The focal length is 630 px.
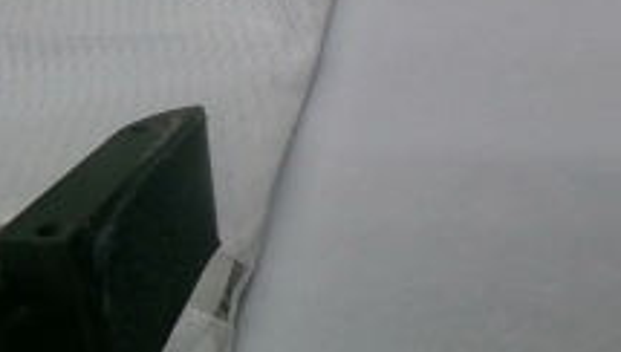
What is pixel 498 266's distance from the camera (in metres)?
0.155

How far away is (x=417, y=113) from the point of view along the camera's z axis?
197 mm

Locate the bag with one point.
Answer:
[88,7]

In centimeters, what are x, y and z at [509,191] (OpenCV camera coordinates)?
(5.5, 0.5, 16.8)

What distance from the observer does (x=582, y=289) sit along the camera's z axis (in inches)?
5.66

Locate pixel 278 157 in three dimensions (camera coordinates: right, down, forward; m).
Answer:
(-0.009, -0.006, 0.203)

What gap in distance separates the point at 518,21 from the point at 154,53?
0.463 feet

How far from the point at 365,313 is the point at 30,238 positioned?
103mm

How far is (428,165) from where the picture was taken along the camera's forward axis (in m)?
0.183

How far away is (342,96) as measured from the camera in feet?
0.695

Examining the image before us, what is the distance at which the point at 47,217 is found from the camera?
74 mm

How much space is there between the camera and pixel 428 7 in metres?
0.228

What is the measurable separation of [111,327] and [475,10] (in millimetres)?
184

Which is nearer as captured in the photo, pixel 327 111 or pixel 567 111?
pixel 567 111

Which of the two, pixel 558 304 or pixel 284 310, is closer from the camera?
pixel 558 304

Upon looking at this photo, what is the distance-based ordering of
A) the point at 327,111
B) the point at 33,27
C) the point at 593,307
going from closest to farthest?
the point at 593,307, the point at 327,111, the point at 33,27

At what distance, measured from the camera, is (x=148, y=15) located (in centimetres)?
27.6

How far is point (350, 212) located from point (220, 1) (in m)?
0.129
